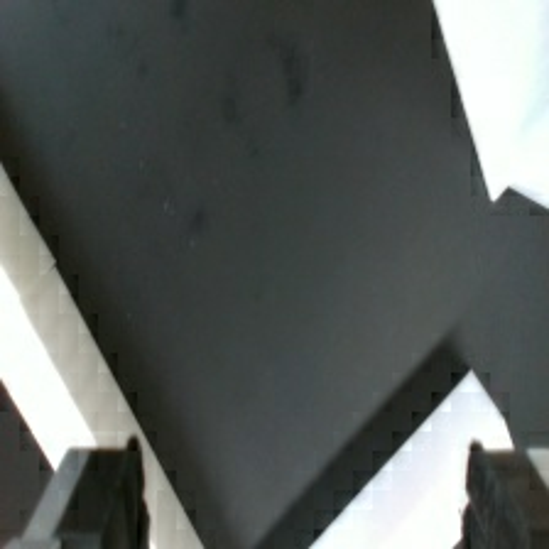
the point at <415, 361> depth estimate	20.6 cm
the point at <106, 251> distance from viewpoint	18.8 cm
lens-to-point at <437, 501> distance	19.2 cm
